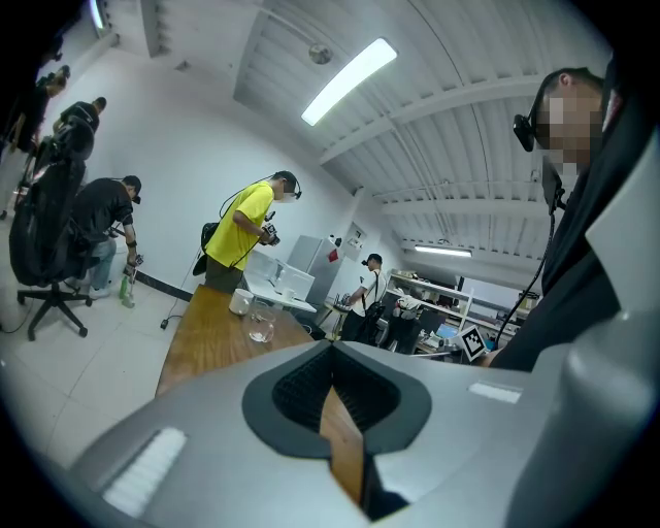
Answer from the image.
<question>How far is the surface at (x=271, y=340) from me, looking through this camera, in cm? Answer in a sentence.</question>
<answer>That's 57 centimetres.</answer>
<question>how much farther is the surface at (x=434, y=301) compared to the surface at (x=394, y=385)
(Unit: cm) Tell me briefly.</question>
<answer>About 302 centimetres.</answer>
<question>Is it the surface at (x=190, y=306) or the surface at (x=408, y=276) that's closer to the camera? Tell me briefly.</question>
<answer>The surface at (x=190, y=306), I think.</answer>
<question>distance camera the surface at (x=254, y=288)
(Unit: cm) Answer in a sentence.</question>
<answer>That's 111 centimetres.</answer>
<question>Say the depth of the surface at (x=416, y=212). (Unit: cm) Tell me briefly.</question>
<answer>Roughly 241 centimetres from the viewpoint.</answer>
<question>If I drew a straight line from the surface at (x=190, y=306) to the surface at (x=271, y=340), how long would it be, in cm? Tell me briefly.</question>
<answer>Roughly 35 centimetres.</answer>
